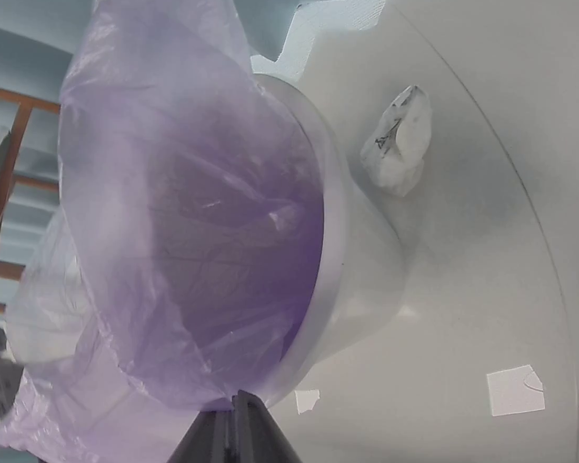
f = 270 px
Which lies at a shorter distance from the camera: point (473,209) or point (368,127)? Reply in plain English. Point (473,209) sits closer.
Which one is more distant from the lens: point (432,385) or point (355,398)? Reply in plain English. It's point (355,398).
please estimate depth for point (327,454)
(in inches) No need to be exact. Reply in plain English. It's roughly 11 in from the lens.
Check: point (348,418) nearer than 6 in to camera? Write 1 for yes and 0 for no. 0
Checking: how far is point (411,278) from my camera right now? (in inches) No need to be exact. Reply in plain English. It's roughly 12 in from the lens.
